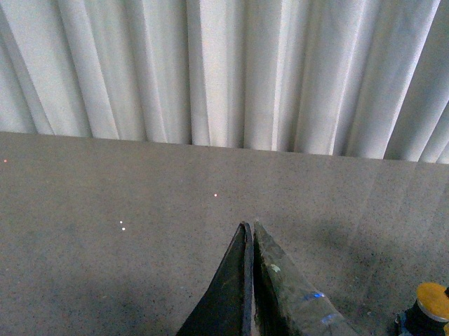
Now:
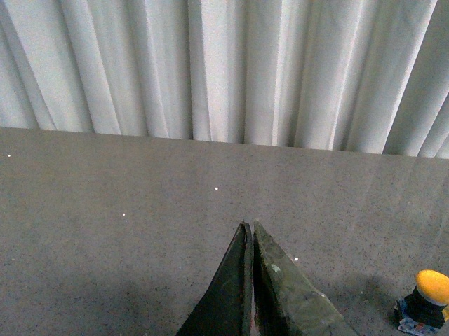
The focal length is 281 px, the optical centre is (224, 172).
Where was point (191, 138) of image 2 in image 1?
[190, 143]
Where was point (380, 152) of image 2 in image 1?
[381, 158]
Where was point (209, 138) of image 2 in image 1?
[208, 143]
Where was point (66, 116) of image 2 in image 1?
[63, 121]
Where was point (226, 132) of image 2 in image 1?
[226, 137]
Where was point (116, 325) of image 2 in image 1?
out of view
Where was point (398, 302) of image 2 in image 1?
[398, 315]
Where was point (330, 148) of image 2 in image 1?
[331, 153]
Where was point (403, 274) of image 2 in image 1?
[406, 285]
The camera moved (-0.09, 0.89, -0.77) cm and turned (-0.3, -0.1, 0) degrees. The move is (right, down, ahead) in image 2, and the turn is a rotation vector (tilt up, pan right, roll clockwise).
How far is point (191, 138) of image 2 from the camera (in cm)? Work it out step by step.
In image 1: (190, 143)
Lens distortion: small
Corrected for the turn = (190, 143) rotated by (0.3, 0.1, 0) degrees = (190, 142)
Disparity in y = 142 - 138 = 4 px, too small to triangulate
Depth ≈ 74.3 cm
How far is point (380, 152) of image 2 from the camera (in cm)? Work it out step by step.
In image 1: (381, 158)
Lens distortion: small
Corrected for the turn = (381, 158) rotated by (0.3, 0.1, 0) degrees = (382, 157)
Disparity in y = 157 - 152 = 5 px, too small to triangulate
Depth ≈ 67.4 cm
